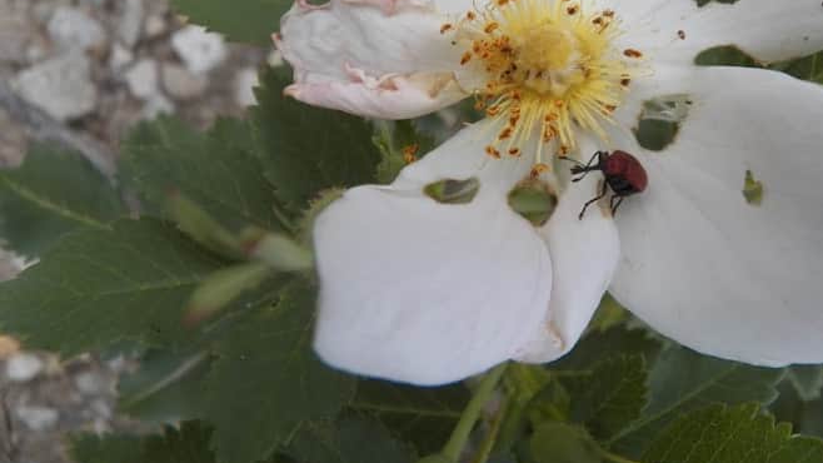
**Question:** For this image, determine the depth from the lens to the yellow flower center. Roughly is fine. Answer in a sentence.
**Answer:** The yellow flower center lies at roughly 128 millimeters from the camera.

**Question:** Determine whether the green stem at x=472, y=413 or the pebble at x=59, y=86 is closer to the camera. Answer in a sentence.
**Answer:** Of the green stem at x=472, y=413 and the pebble at x=59, y=86, the camera is closer to the green stem.

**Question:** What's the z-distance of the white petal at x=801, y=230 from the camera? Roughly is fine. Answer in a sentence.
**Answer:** In this image, the depth of the white petal at x=801, y=230 is roughly 113 millimeters.

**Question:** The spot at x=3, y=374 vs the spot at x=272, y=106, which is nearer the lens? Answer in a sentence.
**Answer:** The spot at x=3, y=374 and the spot at x=272, y=106 differ in depth, and the closer of them is the spot at x=272, y=106.

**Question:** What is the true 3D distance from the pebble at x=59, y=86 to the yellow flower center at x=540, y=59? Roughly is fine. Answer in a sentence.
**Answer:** Taking depth into account, the pebble at x=59, y=86 and the yellow flower center at x=540, y=59 are 99 millimeters apart.

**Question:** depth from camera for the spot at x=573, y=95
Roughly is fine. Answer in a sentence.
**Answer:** The camera depth at the spot at x=573, y=95 is 130 millimeters.

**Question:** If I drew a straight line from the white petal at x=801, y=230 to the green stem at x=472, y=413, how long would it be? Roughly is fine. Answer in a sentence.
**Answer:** Measured in 3D, the distance from the white petal at x=801, y=230 to the green stem at x=472, y=413 is 34 millimeters.

